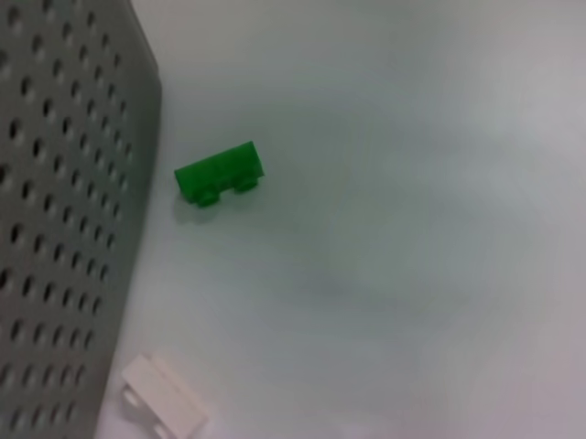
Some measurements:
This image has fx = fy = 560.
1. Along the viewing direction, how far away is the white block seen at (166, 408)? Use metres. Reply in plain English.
The white block seen at (166, 408) appears at a camera distance of 0.19 metres.
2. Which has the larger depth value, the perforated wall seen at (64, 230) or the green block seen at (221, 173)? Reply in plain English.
Of the perforated wall seen at (64, 230) and the green block seen at (221, 173), the camera is farther from the green block.
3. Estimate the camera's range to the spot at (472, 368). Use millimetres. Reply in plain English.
From the lens, the spot at (472, 368) is about 198 millimetres away.
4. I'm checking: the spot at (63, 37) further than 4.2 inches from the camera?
Yes.
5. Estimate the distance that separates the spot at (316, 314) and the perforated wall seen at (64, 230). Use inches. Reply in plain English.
In the real scene, the spot at (316, 314) and the perforated wall seen at (64, 230) are separated by 4 inches, point to point.
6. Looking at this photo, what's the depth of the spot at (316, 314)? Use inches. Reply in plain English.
The spot at (316, 314) is at a depth of 8 inches.
